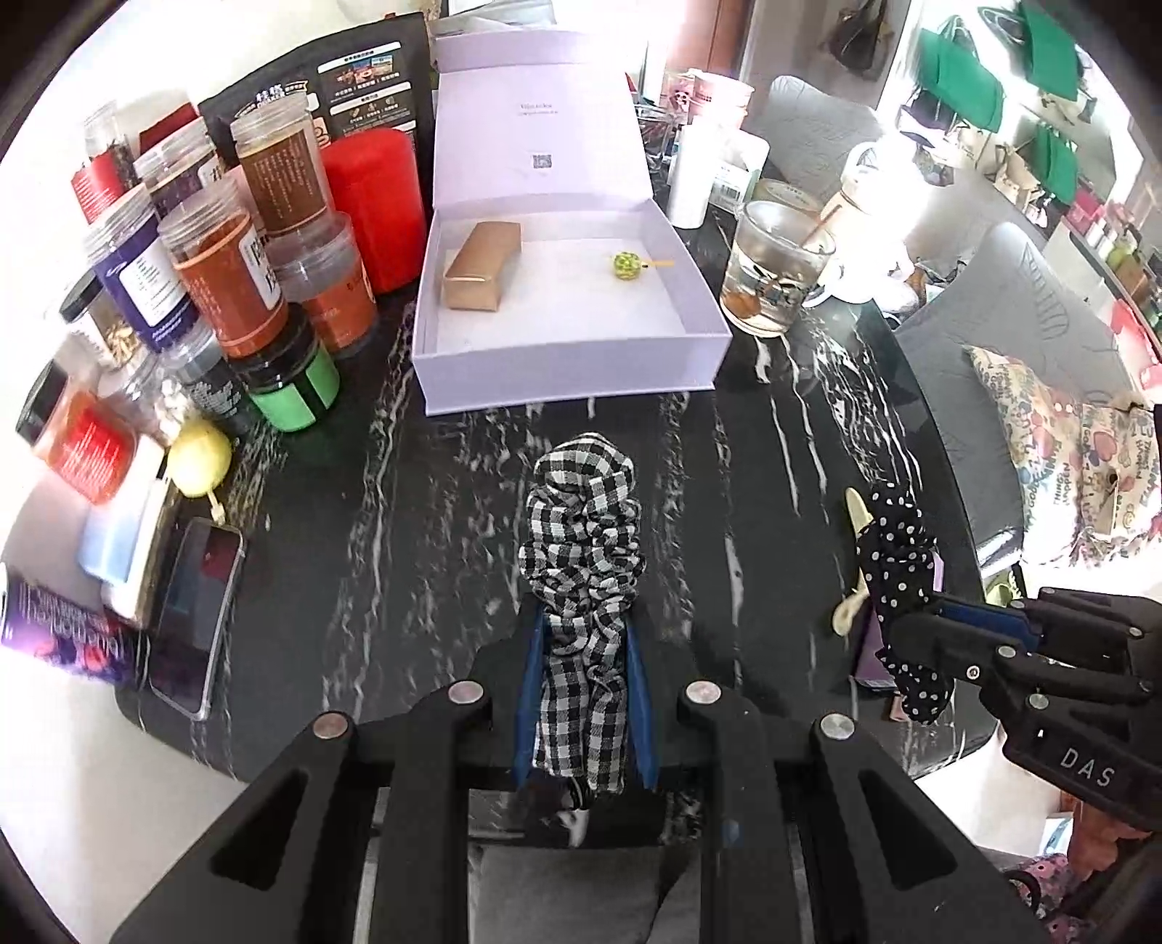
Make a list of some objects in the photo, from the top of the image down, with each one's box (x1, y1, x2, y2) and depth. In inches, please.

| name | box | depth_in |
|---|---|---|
| lavender gift box | [413, 30, 731, 415] | 14.1 |
| red plastic container | [321, 128, 428, 294] | 10.4 |
| clear drinking glass | [720, 201, 835, 337] | 11.4 |
| plastic spice jar | [267, 213, 377, 356] | 10.1 |
| brown cardboard box | [442, 221, 521, 312] | 12.9 |
| plastic spice jar | [232, 304, 340, 432] | 10.4 |

